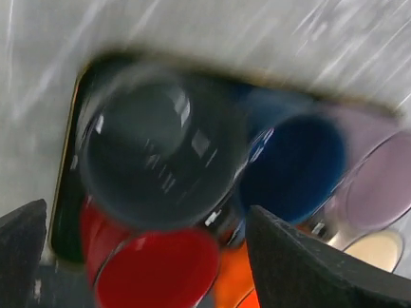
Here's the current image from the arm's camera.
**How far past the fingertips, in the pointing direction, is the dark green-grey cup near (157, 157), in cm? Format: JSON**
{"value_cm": 9.3}

